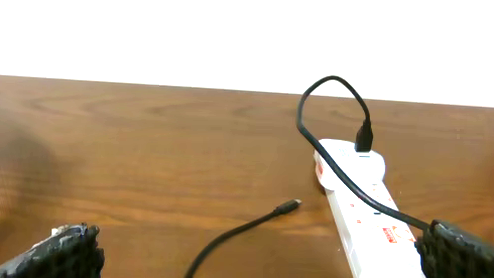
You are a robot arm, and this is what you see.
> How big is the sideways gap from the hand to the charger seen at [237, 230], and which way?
Left 0.6 inches.
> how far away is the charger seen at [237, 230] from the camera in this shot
12.7 inches.
